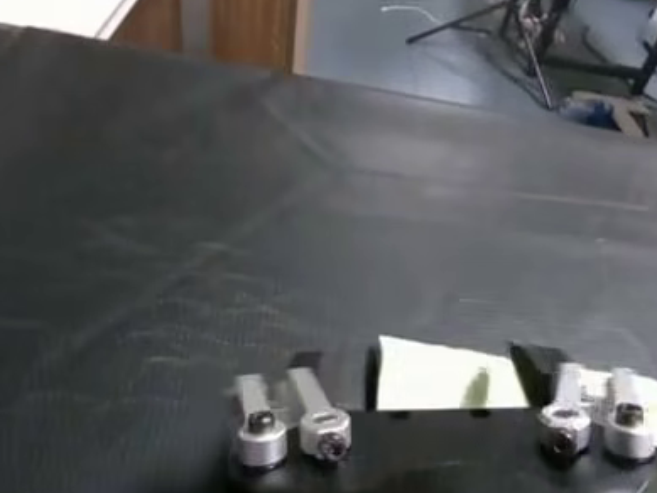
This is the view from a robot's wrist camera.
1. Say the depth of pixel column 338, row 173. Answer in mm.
305
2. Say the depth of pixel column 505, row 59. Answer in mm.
2174
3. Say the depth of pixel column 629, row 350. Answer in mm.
248
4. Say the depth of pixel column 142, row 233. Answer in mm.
260
